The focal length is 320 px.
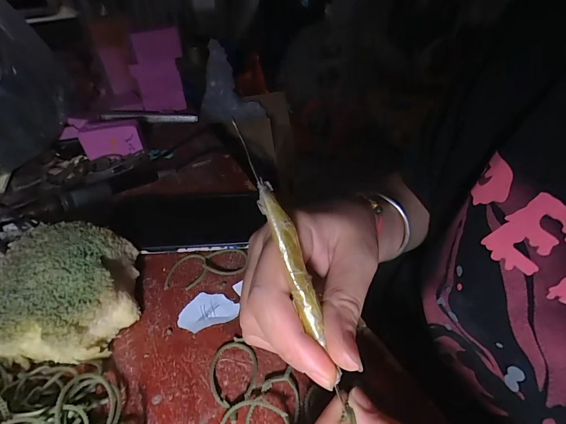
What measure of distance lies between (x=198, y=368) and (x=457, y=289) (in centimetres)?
19.2

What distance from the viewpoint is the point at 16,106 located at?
0.361 meters

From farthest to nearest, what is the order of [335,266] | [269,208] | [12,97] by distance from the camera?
[12,97] > [335,266] > [269,208]

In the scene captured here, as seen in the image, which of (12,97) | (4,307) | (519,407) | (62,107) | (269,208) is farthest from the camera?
(62,107)

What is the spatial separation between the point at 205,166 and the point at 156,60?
18.5 cm

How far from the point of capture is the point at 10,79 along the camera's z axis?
0.345 m

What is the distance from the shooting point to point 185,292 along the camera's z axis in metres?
0.278

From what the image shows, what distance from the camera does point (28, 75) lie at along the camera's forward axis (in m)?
0.363

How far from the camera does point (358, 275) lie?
166 millimetres

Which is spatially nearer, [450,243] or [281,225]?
[281,225]

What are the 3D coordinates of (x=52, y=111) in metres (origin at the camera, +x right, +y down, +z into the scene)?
(-0.286, -0.124, 0.398)

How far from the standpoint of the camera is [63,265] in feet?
0.794

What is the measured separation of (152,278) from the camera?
29.1cm

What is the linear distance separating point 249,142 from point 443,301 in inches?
20.16

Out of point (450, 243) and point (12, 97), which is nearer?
point (450, 243)

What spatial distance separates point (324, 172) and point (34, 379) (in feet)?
5.669

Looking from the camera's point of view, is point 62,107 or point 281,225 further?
point 62,107

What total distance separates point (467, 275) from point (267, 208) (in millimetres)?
162

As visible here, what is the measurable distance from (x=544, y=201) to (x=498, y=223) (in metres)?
0.027

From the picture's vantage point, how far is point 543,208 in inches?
7.56

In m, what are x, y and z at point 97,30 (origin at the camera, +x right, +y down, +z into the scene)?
(-0.281, -0.275, 0.485)

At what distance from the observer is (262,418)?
206 millimetres

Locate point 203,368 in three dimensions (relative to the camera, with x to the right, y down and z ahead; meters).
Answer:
(-0.057, 0.112, 0.230)
